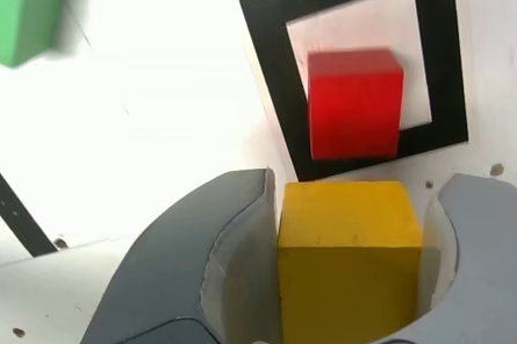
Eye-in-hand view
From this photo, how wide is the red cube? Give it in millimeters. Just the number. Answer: 41
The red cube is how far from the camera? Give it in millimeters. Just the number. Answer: 196
